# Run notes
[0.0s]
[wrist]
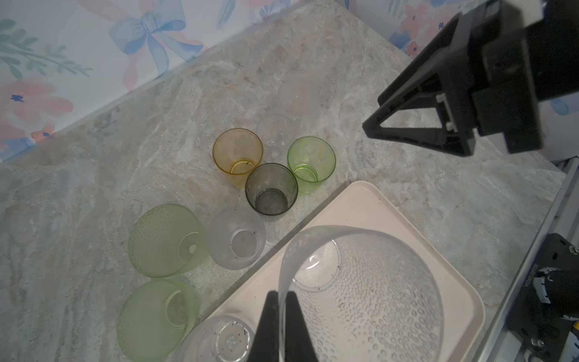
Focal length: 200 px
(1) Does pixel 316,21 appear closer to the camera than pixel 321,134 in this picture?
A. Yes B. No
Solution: B
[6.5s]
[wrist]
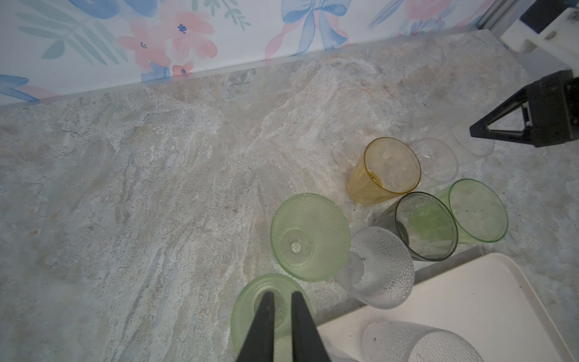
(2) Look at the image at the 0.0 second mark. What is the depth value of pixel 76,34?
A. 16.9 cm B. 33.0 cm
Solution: B
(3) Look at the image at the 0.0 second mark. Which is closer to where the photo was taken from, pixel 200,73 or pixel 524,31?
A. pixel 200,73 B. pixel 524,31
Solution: B
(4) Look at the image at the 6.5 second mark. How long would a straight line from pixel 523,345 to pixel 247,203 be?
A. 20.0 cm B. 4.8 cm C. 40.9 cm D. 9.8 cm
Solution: C
